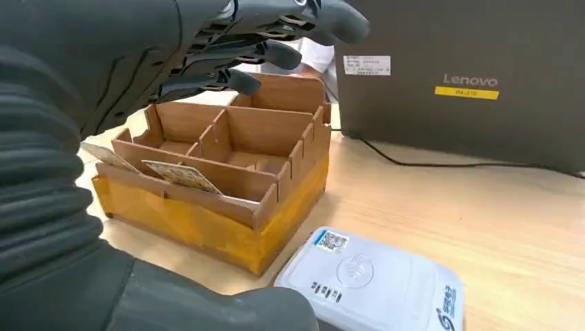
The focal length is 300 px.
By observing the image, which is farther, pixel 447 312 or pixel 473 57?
pixel 473 57

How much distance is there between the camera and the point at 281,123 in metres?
0.301

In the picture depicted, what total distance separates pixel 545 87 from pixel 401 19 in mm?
185

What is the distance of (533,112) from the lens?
14.35 inches

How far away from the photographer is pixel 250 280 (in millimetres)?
250

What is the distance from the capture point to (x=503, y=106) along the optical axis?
1.227 ft

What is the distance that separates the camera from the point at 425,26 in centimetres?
34.6

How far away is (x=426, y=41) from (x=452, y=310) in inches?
11.91

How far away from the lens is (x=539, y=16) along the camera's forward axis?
0.303 meters

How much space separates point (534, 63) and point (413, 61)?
0.129 metres

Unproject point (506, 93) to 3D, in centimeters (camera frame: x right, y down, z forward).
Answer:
(25.5, -9.6, 36.3)

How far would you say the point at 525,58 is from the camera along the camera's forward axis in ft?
1.083

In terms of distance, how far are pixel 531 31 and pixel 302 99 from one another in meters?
0.253

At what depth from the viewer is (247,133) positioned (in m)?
0.320

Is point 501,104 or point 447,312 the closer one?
point 447,312

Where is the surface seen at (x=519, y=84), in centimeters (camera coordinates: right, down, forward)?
(26.1, -10.3, 35.0)

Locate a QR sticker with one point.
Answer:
(333, 240)
